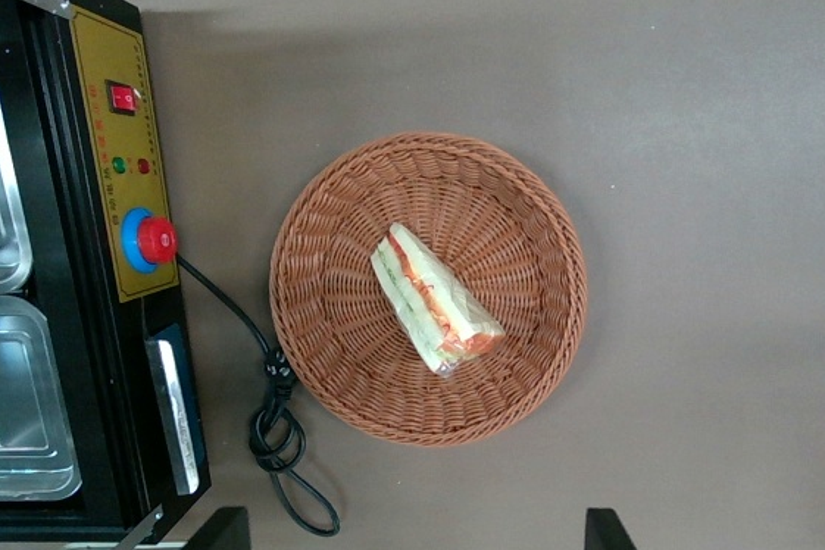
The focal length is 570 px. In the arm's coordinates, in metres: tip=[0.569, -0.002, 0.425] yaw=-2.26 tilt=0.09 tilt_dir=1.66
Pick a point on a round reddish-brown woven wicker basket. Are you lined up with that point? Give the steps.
Round reddish-brown woven wicker basket: at (541, 268)
Spot straight below the gripper: (471, 308)
Offset right in the picture ≈ 0.064 m
Offset up in the picture ≈ 0.026 m
Picture right, in the arm's axes = (cos(yaw), sin(yaw)) = (cos(-2.26), sin(-2.26)) = (-0.636, -0.772)
Picture up, in the arm's axes = (-sin(yaw), cos(yaw)) = (0.772, -0.636)
Move = offset right * picture right + offset up * picture up = 0.064 * (-0.636, -0.772) + 0.026 * (0.772, -0.636) = (-0.021, -0.066) m
Goal = tip + move = (0.569, -0.002) + (-0.021, -0.066) = (0.548, -0.068) m
Length of the move = sqrt((-0.021)^2 + (-0.066)^2) = 0.069 m
Lined up (within 0.02 m)? 0.069 >= 0.02, so no
